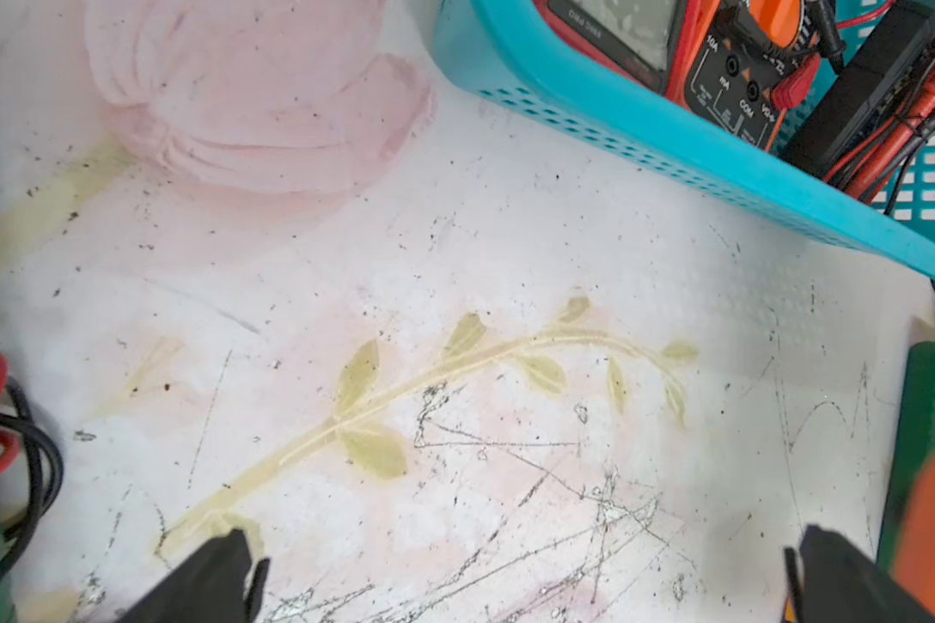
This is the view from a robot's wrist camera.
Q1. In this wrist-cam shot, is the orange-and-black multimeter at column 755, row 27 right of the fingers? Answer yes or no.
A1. Yes

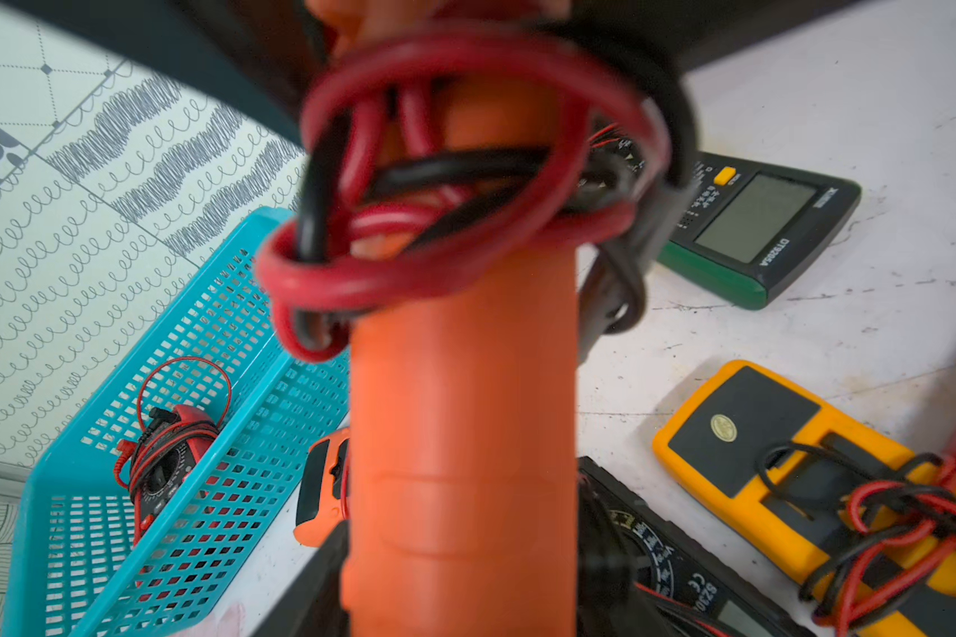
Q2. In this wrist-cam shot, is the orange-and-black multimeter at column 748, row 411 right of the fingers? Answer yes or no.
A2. Yes

